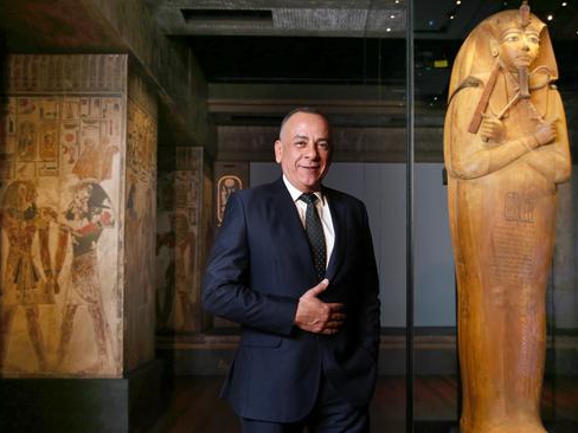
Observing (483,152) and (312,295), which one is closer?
(312,295)

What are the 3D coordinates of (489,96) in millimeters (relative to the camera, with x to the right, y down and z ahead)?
(919, -550, 2663)

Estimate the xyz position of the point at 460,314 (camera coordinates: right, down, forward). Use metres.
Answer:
(0.84, 0.48, 2.85)

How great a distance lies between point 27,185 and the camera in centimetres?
428

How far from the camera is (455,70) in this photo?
9.25ft

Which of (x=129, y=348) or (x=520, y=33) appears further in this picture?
(x=129, y=348)

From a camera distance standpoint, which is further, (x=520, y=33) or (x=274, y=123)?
(x=274, y=123)

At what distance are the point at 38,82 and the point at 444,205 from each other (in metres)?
2.99

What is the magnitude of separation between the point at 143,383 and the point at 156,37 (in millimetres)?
2532

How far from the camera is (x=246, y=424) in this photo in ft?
5.97

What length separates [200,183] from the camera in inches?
170

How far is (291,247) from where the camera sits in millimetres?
1847

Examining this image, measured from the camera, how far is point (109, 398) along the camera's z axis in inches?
159

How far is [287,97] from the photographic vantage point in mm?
4298

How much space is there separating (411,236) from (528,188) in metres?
0.60

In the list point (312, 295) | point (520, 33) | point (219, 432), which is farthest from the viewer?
point (219, 432)

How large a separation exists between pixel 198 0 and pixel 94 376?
276 centimetres

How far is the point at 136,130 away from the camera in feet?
14.7

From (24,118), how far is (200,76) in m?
1.29

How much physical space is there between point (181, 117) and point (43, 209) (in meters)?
1.19

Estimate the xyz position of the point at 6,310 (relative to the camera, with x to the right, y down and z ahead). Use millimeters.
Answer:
(-1991, 665, 4261)

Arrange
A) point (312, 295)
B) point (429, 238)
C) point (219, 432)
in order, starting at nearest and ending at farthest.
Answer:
1. point (312, 295)
2. point (429, 238)
3. point (219, 432)

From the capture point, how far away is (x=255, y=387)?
5.90 feet
